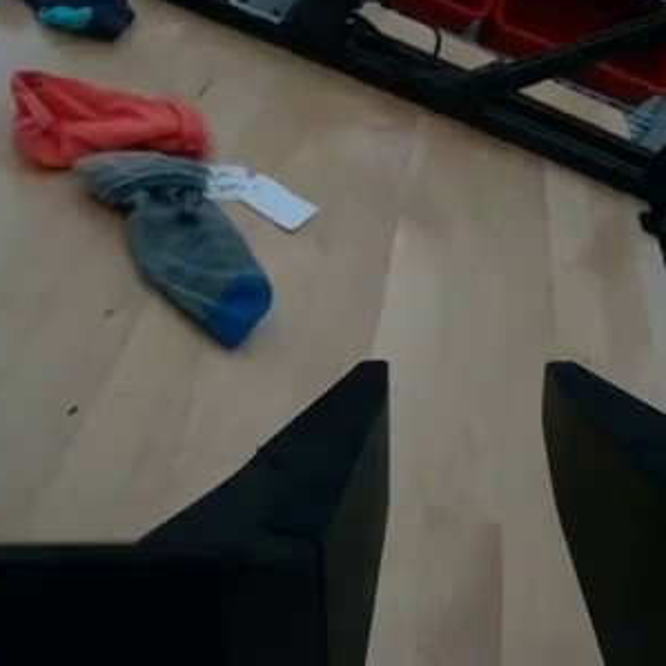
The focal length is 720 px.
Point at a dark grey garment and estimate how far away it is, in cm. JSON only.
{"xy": [199, 266], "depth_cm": 40.8}
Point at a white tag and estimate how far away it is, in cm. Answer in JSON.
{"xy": [268, 197], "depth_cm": 49.3}
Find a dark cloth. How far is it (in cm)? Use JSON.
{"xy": [79, 5], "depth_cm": 53.7}
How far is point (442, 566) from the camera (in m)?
0.35
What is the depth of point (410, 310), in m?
0.47
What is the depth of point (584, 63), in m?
0.64
